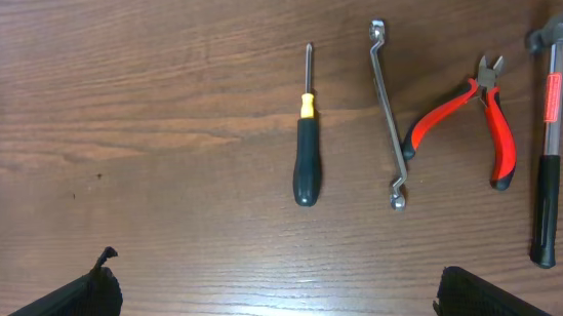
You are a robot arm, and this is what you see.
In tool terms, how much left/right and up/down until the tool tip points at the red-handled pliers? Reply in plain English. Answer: Approximately 16.3 centimeters to the right and 2.7 centimeters up.
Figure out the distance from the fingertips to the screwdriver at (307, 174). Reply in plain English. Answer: About 19.3 centimeters straight-line.
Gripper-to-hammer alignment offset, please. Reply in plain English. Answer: Translate 19.7 centimeters to the right and 6.2 centimeters up.
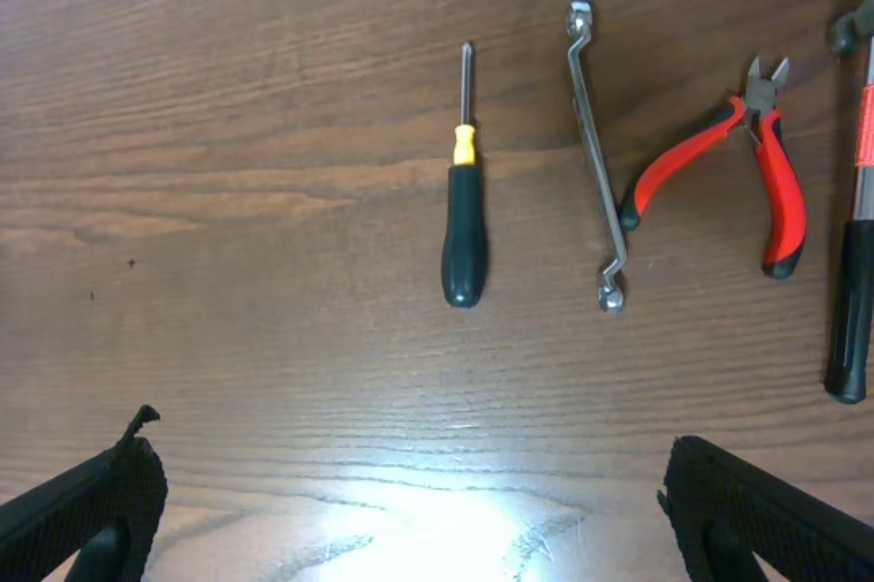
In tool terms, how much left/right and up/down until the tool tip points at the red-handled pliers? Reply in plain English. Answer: Approximately 16.6 centimeters to the right and 4.4 centimeters up.
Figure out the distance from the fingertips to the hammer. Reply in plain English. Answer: About 24.4 centimeters straight-line.
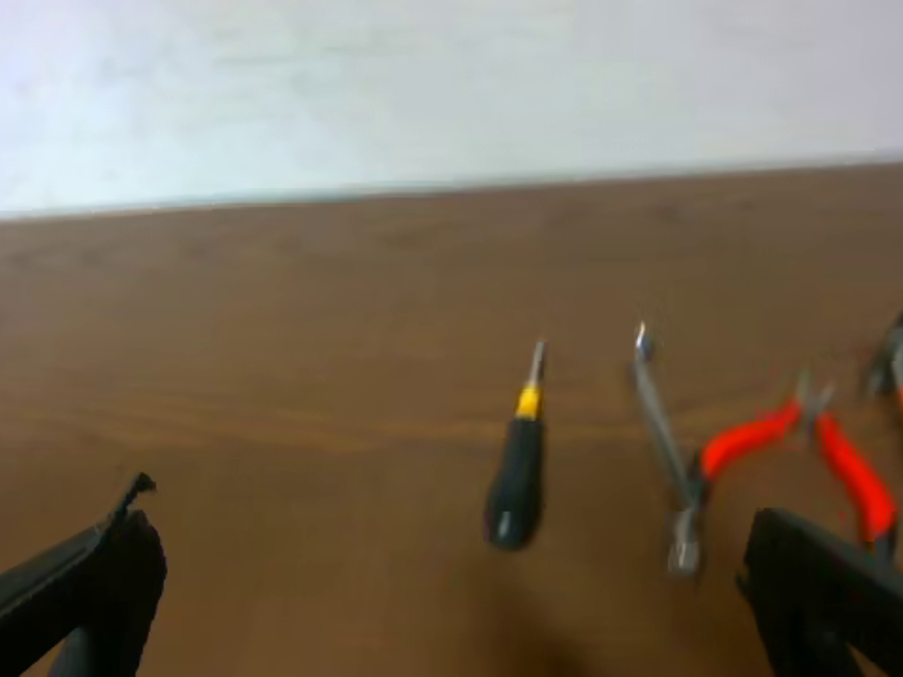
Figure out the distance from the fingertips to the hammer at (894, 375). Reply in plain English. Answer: About 31.2 centimeters straight-line.
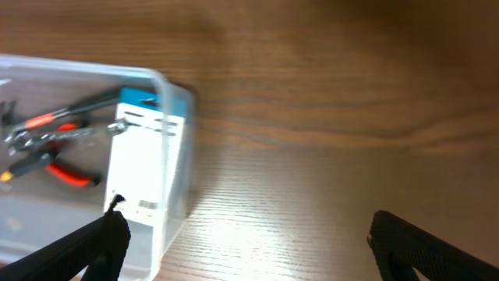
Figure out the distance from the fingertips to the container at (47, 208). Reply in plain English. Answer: About 36.5 centimeters straight-line.
